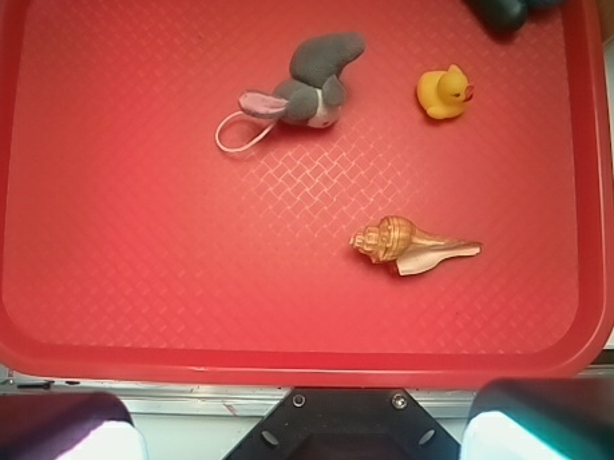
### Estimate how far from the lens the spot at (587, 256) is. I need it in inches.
Roughly 11.0 inches from the viewpoint.

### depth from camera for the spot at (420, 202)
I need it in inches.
It's roughly 11.4 inches from the lens.

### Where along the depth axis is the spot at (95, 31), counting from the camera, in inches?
Approximately 12.1 inches.

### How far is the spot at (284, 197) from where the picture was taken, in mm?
The depth is 288 millimeters.

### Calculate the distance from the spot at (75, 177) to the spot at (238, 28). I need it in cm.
Looks like 15.1 centimeters.

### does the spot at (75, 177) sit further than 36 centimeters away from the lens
No

